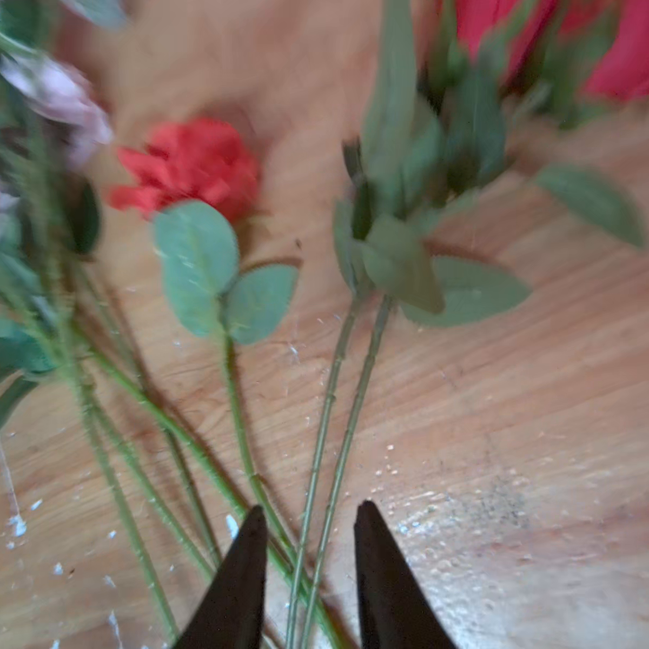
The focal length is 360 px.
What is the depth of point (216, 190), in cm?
19.2
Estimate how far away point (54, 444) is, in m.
0.255
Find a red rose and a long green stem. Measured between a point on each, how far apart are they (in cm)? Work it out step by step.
Red rose: pixel (197, 163), depth ≈ 19.2 cm
Long green stem: pixel (345, 454), depth ≈ 19.4 cm
Difference in the image plane ≈ 16.4 cm
Depth difference = 19.4 - 19.2 = 0.2 cm
Distance = √(difference in the image plane² + depth difference²) = √(16.4² + 0.2²) = 16.4 cm
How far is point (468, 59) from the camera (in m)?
0.159
